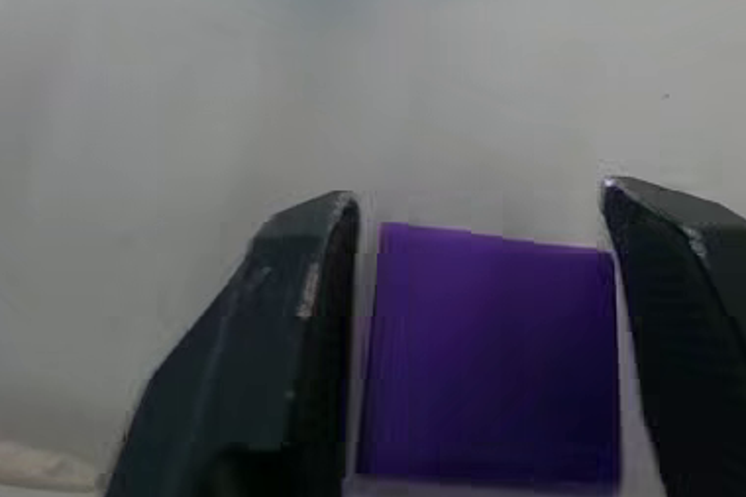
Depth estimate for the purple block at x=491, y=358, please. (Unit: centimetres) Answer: 8.7 centimetres
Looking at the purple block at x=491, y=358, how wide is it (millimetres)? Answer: 29 millimetres
